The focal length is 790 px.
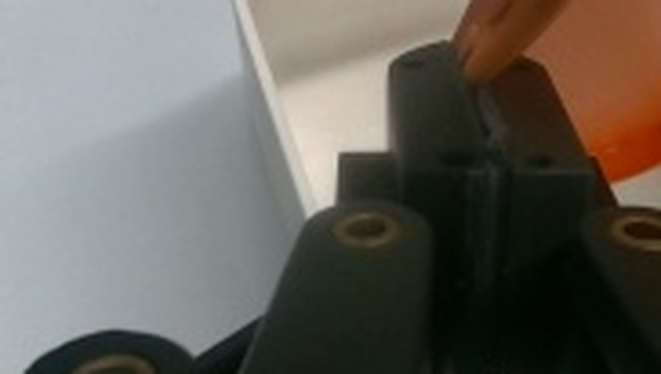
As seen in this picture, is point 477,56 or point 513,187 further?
point 477,56

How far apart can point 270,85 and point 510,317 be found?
96mm

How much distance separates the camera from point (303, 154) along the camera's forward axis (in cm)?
26.2

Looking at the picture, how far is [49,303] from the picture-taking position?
0.246 metres

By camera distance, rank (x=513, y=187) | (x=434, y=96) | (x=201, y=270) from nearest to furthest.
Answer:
(x=513, y=187)
(x=434, y=96)
(x=201, y=270)

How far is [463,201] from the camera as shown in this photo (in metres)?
0.089

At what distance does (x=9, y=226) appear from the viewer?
25.0cm

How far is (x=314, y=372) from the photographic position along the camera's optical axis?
0.063 meters

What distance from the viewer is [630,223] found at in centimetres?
8.2

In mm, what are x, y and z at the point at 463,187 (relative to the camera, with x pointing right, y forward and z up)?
(15, 88, 0)

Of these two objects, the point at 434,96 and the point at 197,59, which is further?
the point at 197,59

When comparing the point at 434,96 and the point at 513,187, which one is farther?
the point at 434,96

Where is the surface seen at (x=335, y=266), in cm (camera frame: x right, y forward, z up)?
(0.1, 7.7, -0.8)

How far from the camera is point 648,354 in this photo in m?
0.064

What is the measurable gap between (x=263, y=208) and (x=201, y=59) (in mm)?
54

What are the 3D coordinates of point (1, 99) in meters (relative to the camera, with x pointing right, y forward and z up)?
(-0.102, 0.258, 0.027)

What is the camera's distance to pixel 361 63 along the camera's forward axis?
0.890ft

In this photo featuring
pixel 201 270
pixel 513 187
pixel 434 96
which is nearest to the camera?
pixel 513 187

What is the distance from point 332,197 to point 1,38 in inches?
4.62

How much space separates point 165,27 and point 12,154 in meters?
0.063

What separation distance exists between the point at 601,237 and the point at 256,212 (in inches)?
7.31

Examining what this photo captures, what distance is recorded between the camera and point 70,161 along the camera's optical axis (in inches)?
10.07
